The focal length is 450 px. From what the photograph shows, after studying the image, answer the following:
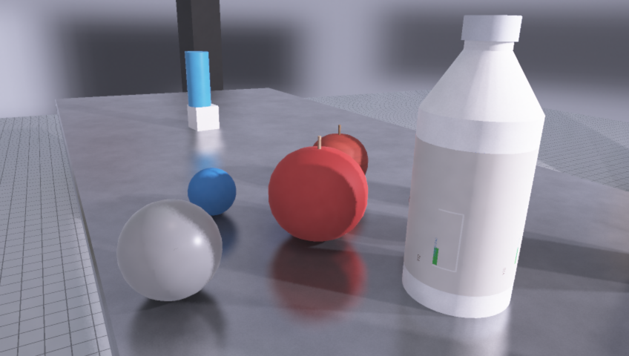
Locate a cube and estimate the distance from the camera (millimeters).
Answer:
(203, 118), 721 millimeters

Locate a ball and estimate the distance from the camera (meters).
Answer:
(169, 250), 0.247 meters

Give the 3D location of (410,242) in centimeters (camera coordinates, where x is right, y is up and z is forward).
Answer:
(6.1, -4.1, 28.3)

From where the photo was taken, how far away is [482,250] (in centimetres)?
25.3

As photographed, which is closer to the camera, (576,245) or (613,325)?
(613,325)

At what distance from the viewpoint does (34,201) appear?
2071mm

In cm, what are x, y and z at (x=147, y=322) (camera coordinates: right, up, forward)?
(-9.7, -8.3, 25.8)

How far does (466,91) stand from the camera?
239 millimetres

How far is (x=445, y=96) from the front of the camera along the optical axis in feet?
0.808

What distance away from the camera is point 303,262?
0.326 metres

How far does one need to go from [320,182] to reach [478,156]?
11.9 cm

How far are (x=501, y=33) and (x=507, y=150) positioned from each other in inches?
2.42

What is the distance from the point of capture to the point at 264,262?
0.325m

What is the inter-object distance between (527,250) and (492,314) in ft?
0.344

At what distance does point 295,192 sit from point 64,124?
59.2 centimetres

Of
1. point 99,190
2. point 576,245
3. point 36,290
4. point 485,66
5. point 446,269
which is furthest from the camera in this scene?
point 36,290

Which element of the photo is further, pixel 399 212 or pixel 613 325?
pixel 399 212

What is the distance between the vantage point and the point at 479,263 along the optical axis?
10.08 inches

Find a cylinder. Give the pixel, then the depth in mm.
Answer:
[198,78], 699 mm

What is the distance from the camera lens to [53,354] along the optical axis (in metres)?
1.121
